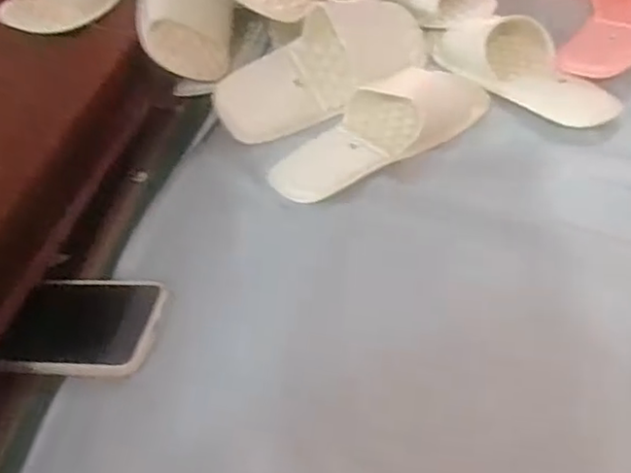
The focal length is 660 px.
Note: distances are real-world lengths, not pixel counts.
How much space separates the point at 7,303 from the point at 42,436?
0.093 m

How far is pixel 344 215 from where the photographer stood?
1.861 feet

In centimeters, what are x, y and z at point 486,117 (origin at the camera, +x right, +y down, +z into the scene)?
(16.7, -11.7, 63.5)

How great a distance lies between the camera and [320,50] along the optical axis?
2.237ft

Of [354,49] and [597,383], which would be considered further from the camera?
[354,49]

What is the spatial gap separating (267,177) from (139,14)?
0.217m

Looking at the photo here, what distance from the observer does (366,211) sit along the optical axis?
56.9cm

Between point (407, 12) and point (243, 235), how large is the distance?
1.056 ft

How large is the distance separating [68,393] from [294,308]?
0.168 m

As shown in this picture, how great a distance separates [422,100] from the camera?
0.621m

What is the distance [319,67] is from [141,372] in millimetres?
354

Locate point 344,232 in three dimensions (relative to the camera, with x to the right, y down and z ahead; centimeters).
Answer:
(2.5, -0.3, 55.5)

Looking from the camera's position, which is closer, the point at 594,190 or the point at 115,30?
the point at 594,190

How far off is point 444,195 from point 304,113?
17.1 centimetres

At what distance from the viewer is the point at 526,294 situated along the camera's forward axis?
51.7 centimetres

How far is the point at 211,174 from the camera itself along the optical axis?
0.620 m

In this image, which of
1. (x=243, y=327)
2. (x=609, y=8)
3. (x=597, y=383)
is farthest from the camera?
(x=609, y=8)

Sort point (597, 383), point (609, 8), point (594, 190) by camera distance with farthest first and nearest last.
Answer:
point (609, 8) → point (594, 190) → point (597, 383)

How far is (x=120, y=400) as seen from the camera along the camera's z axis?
46.8 cm

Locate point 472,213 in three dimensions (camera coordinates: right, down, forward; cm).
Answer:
(13.8, -2.1, 57.1)

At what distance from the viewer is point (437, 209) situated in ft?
1.881

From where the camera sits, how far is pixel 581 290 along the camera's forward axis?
506mm

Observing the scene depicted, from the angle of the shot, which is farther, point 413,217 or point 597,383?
point 413,217
